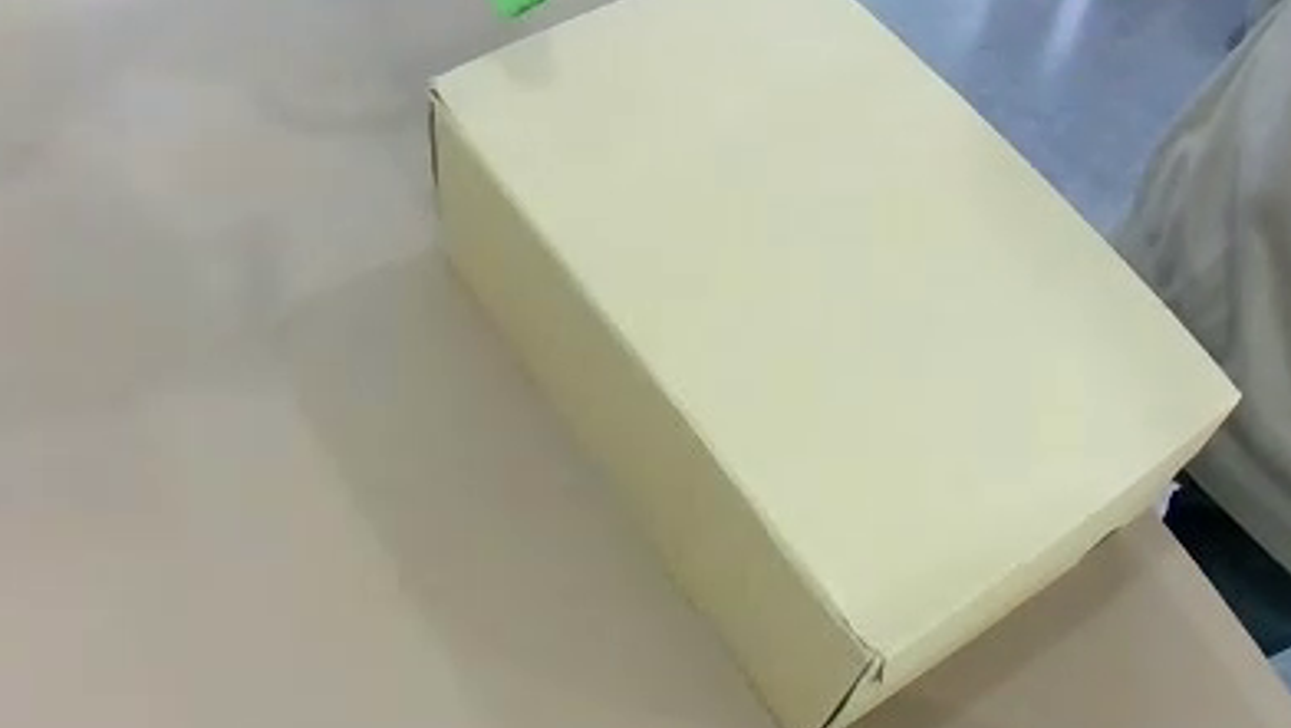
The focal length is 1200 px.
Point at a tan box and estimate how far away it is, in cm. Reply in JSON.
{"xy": [874, 387], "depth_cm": 45.9}
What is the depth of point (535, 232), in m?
0.50
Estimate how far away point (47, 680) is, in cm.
51.3
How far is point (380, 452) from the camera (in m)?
0.58
